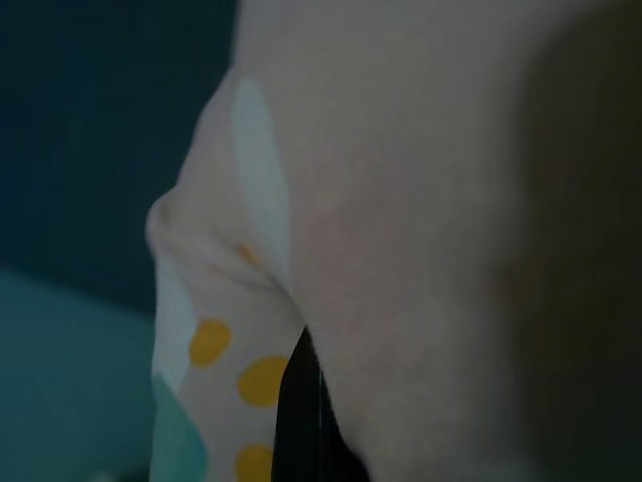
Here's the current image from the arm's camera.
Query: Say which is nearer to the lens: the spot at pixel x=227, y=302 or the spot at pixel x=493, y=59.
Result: spot at pixel x=493, y=59
